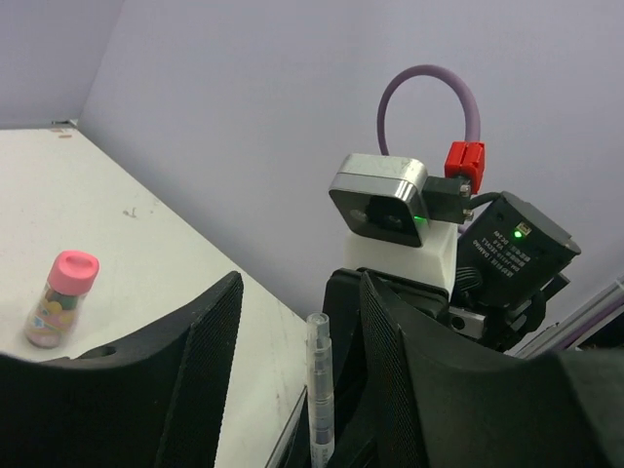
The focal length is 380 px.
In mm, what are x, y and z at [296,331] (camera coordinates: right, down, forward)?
(-41, 183, 733)

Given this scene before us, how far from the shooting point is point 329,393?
0.167 meters

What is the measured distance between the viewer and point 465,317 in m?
0.169

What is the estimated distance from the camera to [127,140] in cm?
83.1

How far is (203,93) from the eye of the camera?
0.750 m

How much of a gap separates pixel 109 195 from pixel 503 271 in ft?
2.321

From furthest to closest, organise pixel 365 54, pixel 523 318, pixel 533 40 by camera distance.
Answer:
pixel 365 54 → pixel 533 40 → pixel 523 318

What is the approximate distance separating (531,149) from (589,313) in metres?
0.290

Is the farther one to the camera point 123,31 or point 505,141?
point 123,31

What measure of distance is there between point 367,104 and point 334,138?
8.3 cm

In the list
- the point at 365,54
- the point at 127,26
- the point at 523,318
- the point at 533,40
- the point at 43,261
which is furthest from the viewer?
the point at 127,26

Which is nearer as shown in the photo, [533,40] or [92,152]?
[533,40]

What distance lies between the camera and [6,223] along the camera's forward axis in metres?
0.532

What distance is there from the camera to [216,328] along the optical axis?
0.105 metres

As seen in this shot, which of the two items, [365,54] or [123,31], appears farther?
[123,31]

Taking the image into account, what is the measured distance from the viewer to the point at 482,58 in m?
0.594

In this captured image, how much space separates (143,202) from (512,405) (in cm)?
81.0

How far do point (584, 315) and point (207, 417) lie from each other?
2.360 feet

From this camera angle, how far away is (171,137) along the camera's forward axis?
0.798 metres

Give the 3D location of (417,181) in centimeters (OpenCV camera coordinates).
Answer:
(4.2, -2.3, 16.0)

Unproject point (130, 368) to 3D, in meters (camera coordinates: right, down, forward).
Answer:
(-0.031, 0.021, 0.061)

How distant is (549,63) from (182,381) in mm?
682

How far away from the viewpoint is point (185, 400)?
0.086 meters
